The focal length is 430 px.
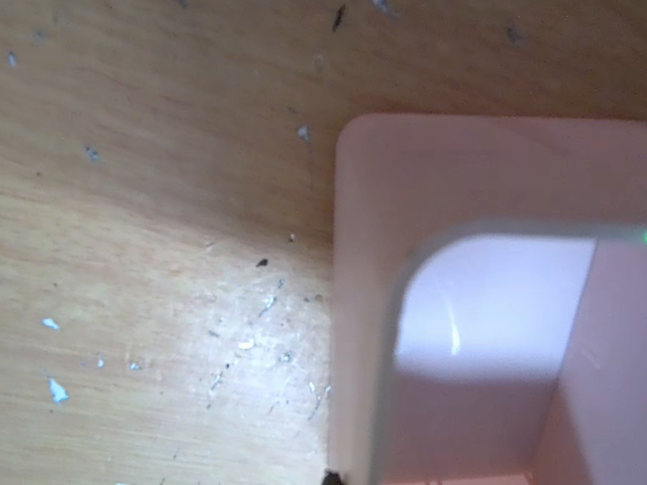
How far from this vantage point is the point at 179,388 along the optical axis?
0.417 ft

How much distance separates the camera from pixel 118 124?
0.10 meters

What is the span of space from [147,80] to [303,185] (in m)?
0.04

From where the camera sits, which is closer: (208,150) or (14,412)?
(208,150)

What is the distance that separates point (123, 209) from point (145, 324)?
3.1 cm

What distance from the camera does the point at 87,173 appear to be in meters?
0.10

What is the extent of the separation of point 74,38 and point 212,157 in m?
0.04

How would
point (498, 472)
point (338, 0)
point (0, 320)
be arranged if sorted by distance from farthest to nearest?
point (498, 472) > point (0, 320) > point (338, 0)

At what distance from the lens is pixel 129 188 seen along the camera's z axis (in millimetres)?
103

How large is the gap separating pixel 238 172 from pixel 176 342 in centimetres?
5.0

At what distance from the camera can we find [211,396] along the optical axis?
12.9cm

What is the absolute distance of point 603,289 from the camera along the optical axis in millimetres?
125

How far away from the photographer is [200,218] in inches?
4.23

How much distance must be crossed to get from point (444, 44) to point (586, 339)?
0.314 feet

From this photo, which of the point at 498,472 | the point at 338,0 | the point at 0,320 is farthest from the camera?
the point at 498,472

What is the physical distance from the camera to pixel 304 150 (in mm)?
103

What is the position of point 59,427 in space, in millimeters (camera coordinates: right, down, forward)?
(-80, 52, 130)

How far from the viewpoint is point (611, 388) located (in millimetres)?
124

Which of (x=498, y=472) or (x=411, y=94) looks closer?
(x=411, y=94)

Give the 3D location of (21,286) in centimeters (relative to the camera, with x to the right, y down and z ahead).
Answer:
(-7.7, 1.1, 11.1)

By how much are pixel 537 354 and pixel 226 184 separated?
11.0 cm

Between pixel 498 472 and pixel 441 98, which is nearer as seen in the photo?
pixel 441 98

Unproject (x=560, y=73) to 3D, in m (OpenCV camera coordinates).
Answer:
(0.058, -0.038, 0.103)
